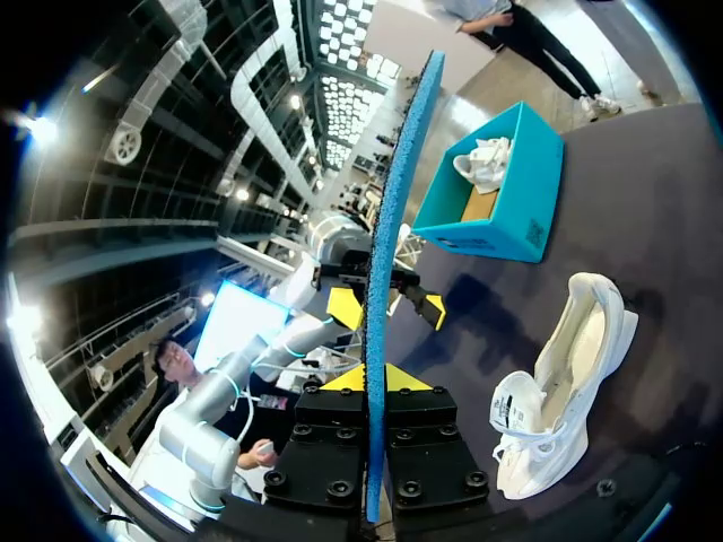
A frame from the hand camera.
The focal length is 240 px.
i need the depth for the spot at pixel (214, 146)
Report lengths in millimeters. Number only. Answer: 4075
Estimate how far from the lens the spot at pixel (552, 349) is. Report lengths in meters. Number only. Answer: 0.199
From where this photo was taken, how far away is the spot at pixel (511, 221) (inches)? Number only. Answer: 12.8
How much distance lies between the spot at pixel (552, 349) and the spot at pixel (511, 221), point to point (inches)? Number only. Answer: 8.2
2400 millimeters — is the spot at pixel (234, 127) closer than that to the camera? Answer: No
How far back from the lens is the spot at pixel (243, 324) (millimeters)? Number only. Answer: 1685
